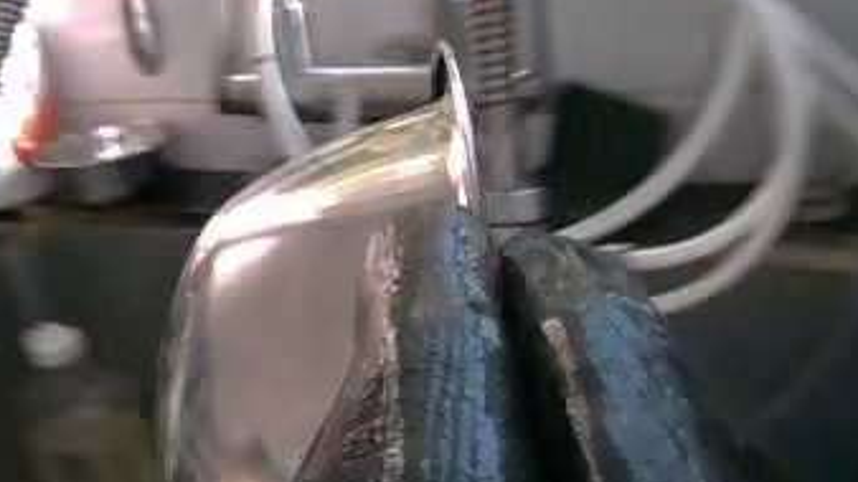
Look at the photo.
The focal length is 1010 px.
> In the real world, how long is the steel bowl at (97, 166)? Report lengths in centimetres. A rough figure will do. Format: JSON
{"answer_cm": 8}
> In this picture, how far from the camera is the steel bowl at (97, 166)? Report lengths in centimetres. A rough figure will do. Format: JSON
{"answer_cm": 62}
